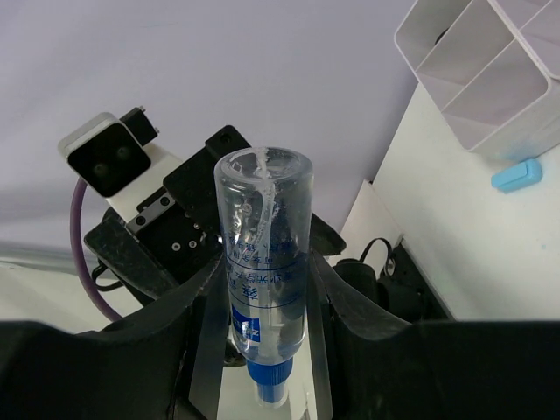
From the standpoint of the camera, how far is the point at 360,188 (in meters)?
0.691

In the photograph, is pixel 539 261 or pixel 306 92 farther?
pixel 306 92

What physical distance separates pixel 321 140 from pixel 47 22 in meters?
0.453

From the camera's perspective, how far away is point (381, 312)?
0.082 metres

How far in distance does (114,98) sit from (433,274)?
54.5cm

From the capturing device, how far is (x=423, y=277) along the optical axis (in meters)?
0.469

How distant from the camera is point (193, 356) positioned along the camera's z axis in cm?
8.2

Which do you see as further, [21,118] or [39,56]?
[21,118]

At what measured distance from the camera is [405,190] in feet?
1.800

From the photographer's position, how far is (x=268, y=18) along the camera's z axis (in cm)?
51.5

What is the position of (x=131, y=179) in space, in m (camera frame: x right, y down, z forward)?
(-0.102, -0.022, 0.234)

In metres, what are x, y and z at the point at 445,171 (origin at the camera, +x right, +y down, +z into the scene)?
(0.221, -0.055, 0.464)

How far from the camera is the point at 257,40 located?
531 mm

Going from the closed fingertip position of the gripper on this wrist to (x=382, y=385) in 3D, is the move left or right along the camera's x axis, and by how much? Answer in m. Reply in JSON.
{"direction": "right", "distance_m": 0.019}

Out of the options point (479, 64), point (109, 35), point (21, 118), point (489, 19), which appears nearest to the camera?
point (489, 19)

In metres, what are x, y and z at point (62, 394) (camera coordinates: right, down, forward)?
(-0.025, 0.021, 0.040)

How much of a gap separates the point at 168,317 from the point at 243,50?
53.6cm

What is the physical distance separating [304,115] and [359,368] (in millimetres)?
591

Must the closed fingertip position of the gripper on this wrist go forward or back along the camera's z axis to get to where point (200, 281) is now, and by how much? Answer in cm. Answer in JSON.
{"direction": "back", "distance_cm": 4.3}

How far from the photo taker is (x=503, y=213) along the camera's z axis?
366 mm

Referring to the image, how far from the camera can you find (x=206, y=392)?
0.311ft

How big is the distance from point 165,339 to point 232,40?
0.547 m

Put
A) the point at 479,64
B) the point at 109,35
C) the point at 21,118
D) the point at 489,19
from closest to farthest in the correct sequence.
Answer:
the point at 489,19, the point at 479,64, the point at 109,35, the point at 21,118

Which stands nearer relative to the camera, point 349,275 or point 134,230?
point 134,230

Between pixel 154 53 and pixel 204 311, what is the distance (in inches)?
21.11

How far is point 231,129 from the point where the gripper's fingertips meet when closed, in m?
0.111

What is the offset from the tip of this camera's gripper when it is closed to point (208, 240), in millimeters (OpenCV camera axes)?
(-41, -2, 72)
